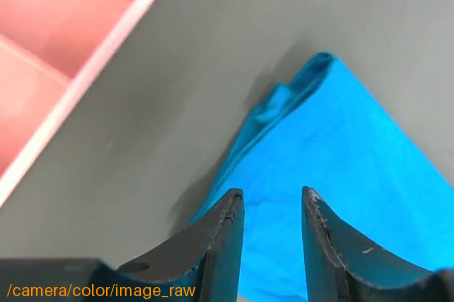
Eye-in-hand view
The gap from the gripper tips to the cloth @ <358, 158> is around 5 inches.
